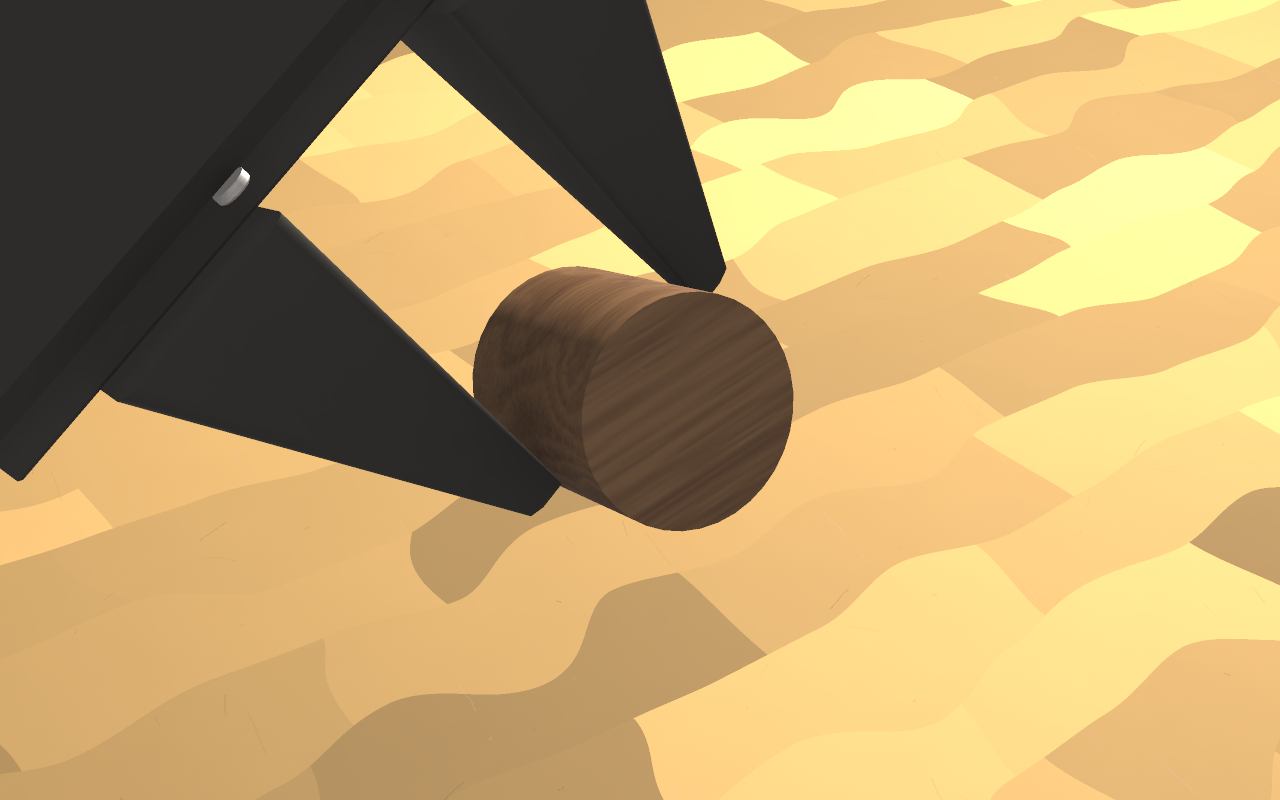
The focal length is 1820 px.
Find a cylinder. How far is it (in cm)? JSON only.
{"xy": [639, 392], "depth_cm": 23.3}
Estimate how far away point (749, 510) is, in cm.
82.9
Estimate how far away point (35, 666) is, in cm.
73.0
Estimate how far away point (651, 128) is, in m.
0.239
